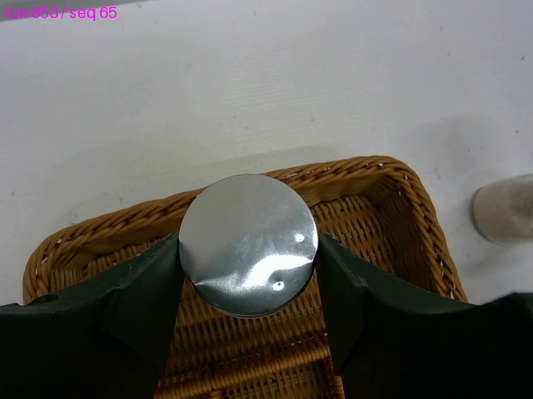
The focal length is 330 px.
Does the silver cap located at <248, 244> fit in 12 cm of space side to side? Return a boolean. True
